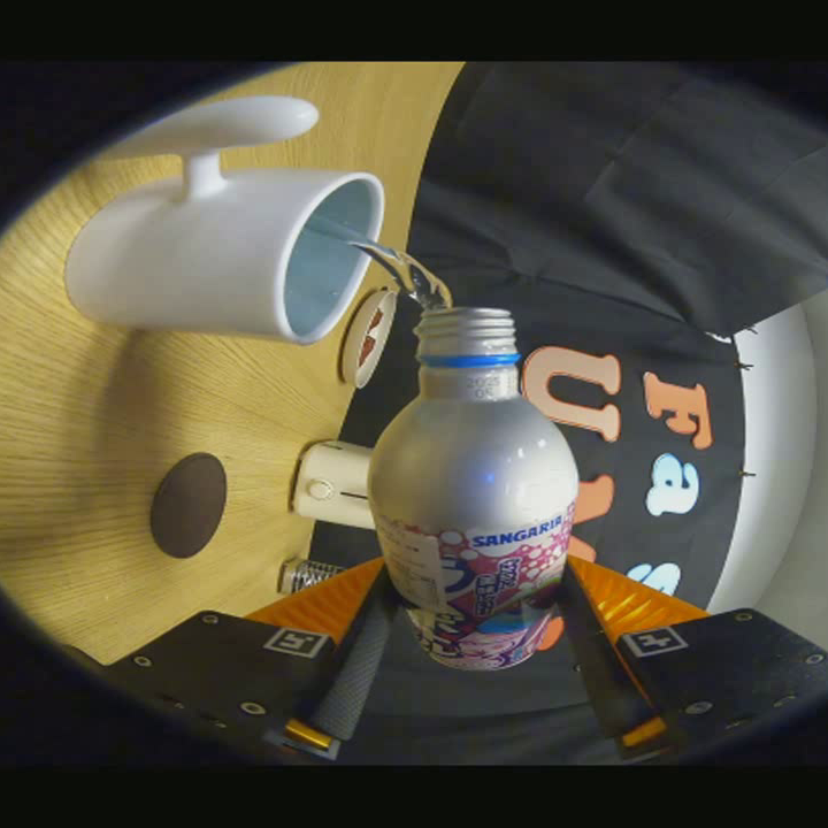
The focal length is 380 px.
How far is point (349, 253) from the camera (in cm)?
12.7
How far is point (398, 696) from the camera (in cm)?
71.5
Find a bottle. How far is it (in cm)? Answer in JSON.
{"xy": [475, 481], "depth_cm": 9.2}
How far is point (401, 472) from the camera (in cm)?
9.8
